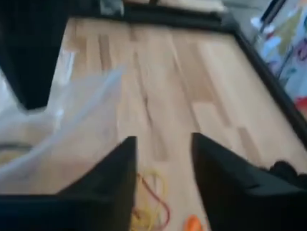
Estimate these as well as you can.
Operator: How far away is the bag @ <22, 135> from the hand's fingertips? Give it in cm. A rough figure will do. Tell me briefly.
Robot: approx 25 cm
